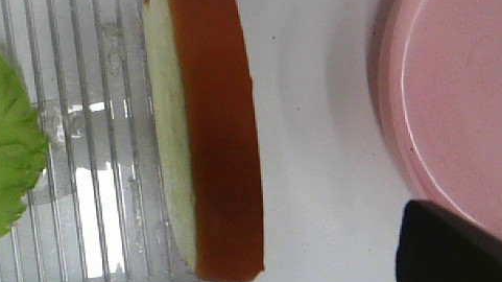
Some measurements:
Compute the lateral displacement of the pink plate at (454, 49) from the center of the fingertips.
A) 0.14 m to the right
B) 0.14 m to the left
A
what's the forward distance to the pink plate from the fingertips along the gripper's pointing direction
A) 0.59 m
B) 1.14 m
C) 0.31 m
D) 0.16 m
D
